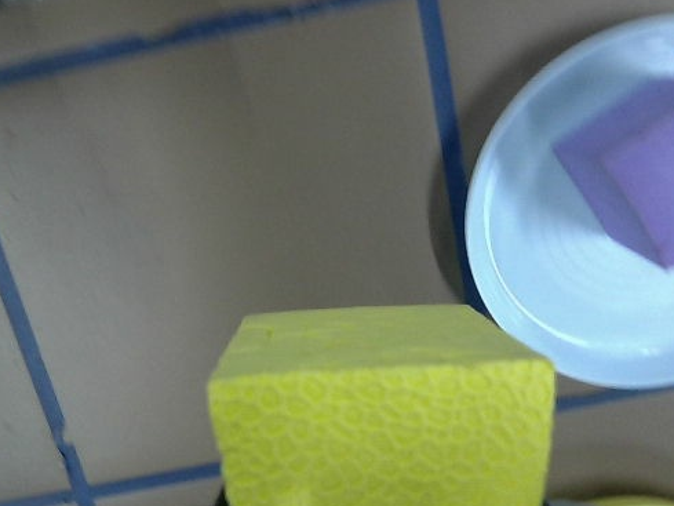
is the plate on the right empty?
No, something purple's on it

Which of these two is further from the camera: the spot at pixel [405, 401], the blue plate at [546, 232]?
The blue plate at [546, 232]

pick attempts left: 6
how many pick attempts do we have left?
There are 6 pick attempts left.

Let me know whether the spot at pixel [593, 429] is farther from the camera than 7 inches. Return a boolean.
True

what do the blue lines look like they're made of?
Strips of tape

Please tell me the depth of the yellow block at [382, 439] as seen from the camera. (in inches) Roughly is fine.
5 inches

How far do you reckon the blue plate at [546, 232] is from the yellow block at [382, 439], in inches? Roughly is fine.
10 inches

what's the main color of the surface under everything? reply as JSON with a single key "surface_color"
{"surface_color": "grayish tan"}

